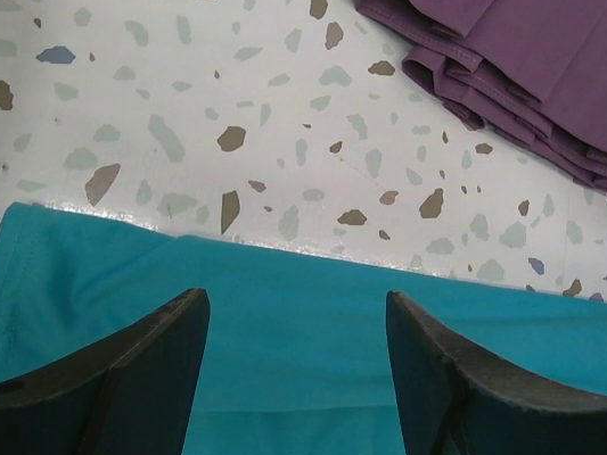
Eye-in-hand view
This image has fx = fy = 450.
Operator: Need depth of the point at <238, 266> from the camera. In centimeters, please. Digits only.
Robot: 26.2
Operator: From the camera's point of view, which is nearer: the point at <120, 393> or the point at <267, 147>?
Robot: point at <120, 393>
Operator: Range to the point at <156, 113> in centimeters? Digits only.
Robot: 26.9
Operator: Is the point at <433, 398> nearer to the point the photo was taken from than the point at <443, 10>?
Robot: yes
Operator: Tell me how far into the scene the point at <255, 408> sits, measured from the camera. In centimeters, please. Digits only.
Robot: 25.1
Operator: How much is the distance from the point at <120, 393> to the point at <267, 147> in centimeters? Digits only.
Robot: 21.4
